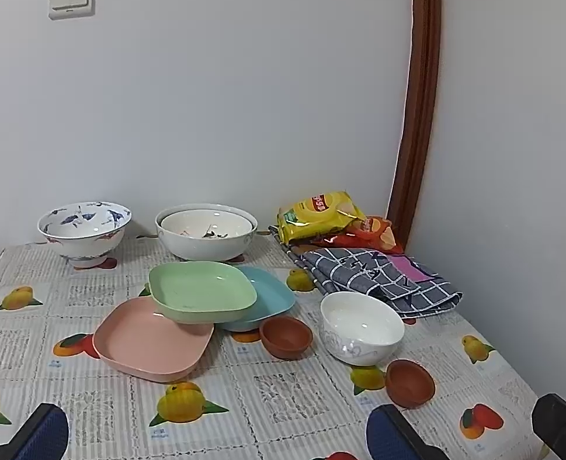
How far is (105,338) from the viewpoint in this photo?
0.403 m

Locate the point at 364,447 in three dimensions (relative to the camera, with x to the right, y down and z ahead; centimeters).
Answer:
(9.9, 22.8, 33.5)

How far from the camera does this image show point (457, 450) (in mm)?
341

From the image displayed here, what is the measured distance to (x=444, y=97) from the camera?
0.813 meters

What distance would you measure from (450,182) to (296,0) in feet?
1.783

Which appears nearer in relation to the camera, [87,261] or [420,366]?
[420,366]

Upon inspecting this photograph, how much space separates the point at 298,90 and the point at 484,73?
0.443 m

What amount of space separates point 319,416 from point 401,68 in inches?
33.14

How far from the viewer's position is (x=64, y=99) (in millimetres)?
581

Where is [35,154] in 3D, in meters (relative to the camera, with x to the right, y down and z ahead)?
(-0.480, -0.180, 0.592)

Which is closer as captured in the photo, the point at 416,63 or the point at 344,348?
the point at 344,348

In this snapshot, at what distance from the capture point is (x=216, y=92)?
2.314 feet

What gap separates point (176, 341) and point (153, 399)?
0.102 metres

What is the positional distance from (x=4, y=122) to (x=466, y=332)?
0.972 m

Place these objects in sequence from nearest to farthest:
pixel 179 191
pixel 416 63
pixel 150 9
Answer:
pixel 150 9 < pixel 179 191 < pixel 416 63

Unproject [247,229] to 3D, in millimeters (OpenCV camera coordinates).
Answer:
(-71, -1, 718)

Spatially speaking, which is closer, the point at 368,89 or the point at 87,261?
the point at 87,261

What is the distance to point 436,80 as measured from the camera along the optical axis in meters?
0.823

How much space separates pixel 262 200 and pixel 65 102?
0.484 m

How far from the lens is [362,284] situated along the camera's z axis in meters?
0.550

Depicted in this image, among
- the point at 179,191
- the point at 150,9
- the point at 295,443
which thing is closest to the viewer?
the point at 295,443

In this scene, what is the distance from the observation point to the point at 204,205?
767 mm

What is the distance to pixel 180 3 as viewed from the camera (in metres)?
0.601
